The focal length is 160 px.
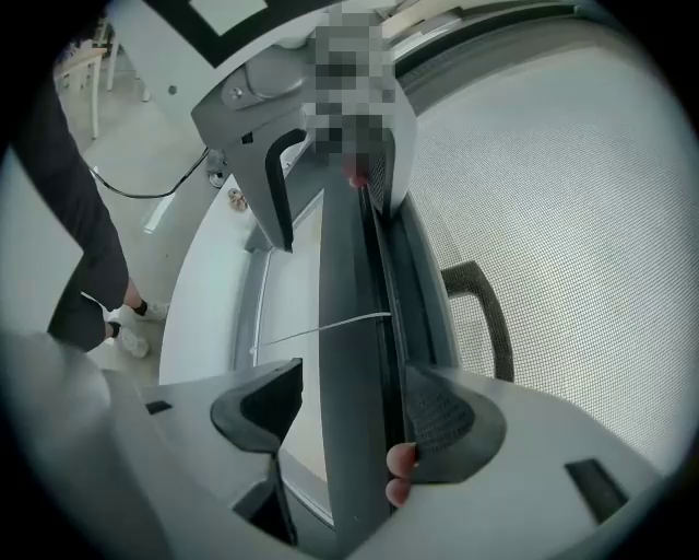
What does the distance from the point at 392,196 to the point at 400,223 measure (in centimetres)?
2.4

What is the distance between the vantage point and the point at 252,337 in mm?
621

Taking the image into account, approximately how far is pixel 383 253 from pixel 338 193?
0.12 meters

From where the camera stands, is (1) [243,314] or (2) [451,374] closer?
(2) [451,374]

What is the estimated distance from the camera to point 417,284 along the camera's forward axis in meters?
0.10

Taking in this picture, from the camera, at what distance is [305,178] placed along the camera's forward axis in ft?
1.50

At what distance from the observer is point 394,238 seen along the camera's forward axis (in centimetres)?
11.1

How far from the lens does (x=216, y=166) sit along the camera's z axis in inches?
35.14

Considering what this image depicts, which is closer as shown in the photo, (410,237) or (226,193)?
(410,237)

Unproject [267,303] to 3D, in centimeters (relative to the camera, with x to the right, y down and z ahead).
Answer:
(-37.2, 10.0, 65.9)

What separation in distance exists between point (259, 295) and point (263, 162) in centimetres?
73.0

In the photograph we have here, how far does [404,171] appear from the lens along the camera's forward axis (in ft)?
0.34

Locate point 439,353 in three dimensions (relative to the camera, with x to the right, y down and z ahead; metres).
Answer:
(0.045, 0.038, 0.076)

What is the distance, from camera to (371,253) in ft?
0.40

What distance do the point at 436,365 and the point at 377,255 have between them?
0.08 meters

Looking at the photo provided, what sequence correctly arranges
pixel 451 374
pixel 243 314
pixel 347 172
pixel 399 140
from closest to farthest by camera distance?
1. pixel 451 374
2. pixel 399 140
3. pixel 347 172
4. pixel 243 314

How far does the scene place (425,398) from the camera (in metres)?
0.06
